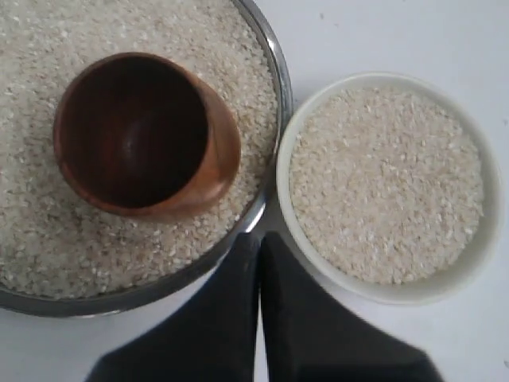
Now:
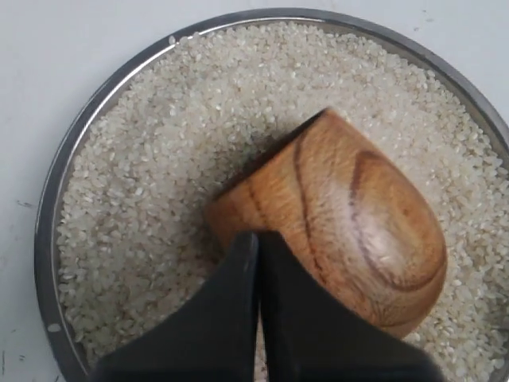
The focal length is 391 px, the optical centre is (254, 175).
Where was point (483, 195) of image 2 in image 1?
[249, 80]
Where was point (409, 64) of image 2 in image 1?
out of view
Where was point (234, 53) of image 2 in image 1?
out of view
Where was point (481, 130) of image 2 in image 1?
[250, 28]
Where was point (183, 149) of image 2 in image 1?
out of view
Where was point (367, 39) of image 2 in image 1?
out of view
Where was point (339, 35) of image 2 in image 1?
out of view
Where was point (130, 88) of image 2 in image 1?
out of view
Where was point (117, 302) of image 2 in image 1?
out of view
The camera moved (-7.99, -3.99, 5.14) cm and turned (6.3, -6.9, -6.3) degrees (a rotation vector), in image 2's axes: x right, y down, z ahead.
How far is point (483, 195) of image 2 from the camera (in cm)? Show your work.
Match in image 1: (249, 80)
Lens distortion: small
Corrected for the turn = (249, 80) rotated by (-6.3, 6.9, 6.3) degrees = (304, 127)
Parallax in x = 304 - 483 = -179 px
Pixels from centre = 304 - 254 = 50 px
Depth = (focal length * move right - pixels from centre * move ahead) / parallax = (391 * (-7.99) - 50 * 5.14) / (-179) = (-3124.09 - 257) / (-179) = -3381.09 / (-179) = 18.9 cm
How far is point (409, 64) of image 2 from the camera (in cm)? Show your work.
Match in image 1: out of view, so can't triangulate
Estimated depth: about 21.8 cm
